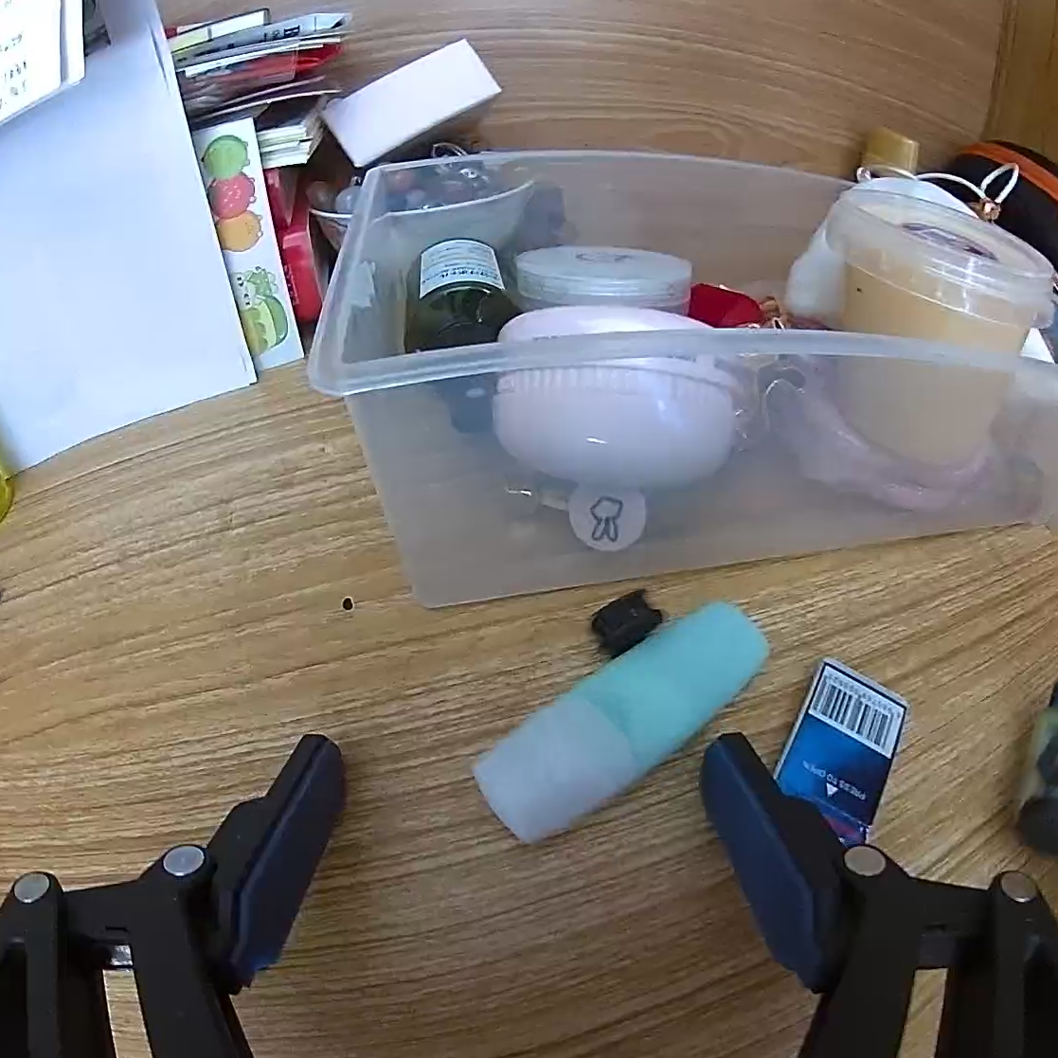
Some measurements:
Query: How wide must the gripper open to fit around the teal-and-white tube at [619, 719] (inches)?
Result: Something like 0.9 in.
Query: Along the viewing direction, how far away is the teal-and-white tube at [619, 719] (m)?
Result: 0.113 m.
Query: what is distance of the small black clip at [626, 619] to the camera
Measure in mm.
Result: I'd estimate 142 mm.
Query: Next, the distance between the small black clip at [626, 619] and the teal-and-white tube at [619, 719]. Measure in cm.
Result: That's roughly 3.5 cm.
